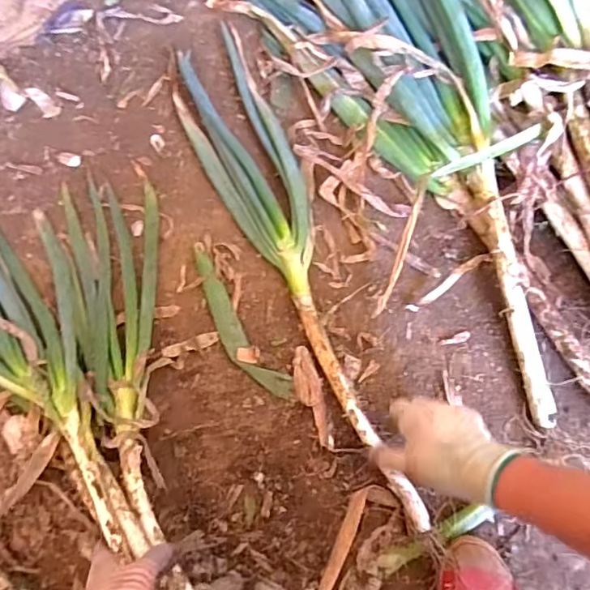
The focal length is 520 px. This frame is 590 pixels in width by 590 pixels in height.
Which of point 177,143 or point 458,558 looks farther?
point 177,143

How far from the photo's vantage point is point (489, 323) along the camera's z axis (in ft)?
2.167

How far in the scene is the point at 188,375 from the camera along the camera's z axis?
655 mm

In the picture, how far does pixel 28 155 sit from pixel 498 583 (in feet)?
2.640

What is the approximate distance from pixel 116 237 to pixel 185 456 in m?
0.301

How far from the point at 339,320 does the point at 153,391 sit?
0.826 ft

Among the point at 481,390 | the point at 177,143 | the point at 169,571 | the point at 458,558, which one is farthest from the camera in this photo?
the point at 177,143

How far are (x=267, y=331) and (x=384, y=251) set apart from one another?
187 millimetres

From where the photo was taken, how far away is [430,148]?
690mm

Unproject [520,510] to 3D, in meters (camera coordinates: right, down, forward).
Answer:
(0.186, 0.178, 0.426)

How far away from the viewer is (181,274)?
0.681 meters

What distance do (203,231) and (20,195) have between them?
10.40 inches

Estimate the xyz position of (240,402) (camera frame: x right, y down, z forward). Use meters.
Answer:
(-0.068, 0.133, 0.641)

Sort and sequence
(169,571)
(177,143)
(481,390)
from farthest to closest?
1. (177,143)
2. (481,390)
3. (169,571)

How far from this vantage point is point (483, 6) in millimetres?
652

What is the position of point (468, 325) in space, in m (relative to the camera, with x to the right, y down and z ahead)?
(0.222, 0.039, 0.662)

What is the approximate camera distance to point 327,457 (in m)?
0.625

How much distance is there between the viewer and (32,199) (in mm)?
720

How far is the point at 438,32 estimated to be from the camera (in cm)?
66.4

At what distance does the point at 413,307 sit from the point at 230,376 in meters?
0.250

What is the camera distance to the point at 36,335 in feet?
2.115

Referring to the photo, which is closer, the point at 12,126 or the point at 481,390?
the point at 481,390

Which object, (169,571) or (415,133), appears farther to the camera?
(415,133)
